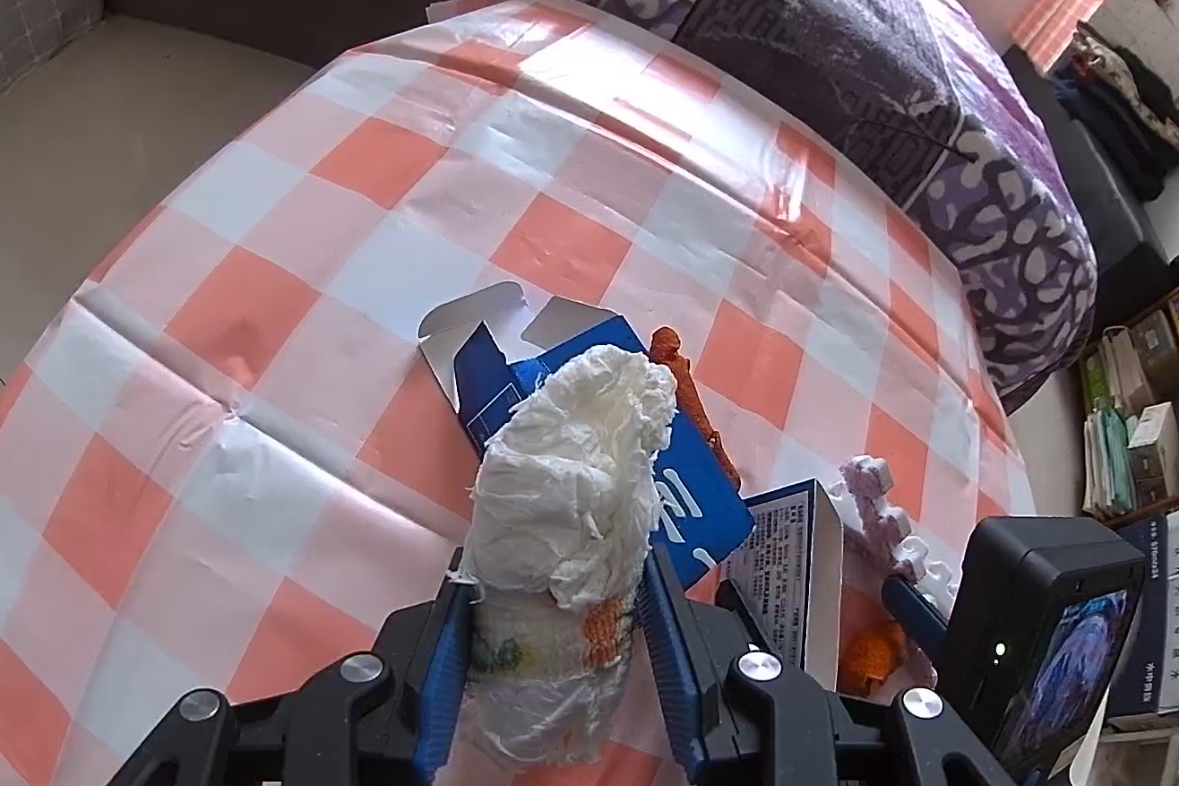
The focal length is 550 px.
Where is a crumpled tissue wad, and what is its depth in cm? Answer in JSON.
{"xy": [572, 499], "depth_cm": 9.5}
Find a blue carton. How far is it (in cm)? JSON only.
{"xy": [707, 499], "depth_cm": 20.0}
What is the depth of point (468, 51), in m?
0.298
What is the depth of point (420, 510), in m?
0.207
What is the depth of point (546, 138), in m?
0.284
